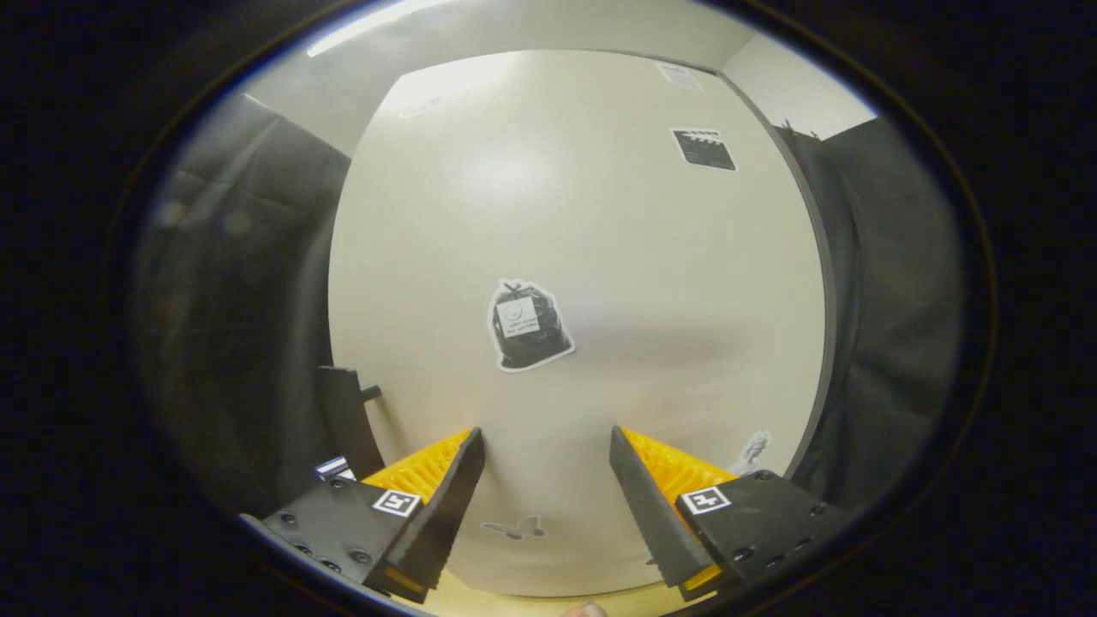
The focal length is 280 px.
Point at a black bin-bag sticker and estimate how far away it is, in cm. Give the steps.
Location: (531, 337)
Endpoints: (490, 330), (559, 314)
Apparent span = √((559 − 490)² + (330 − 314)²) = 71 px
Real span ≈ 3.7 cm
Depth = focal length × real span ÷ apparent span = 280 × 3.7 ÷ 71 = 14.6 cm
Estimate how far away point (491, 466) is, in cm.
14.1
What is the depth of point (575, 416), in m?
0.14
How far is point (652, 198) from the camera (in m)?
0.14
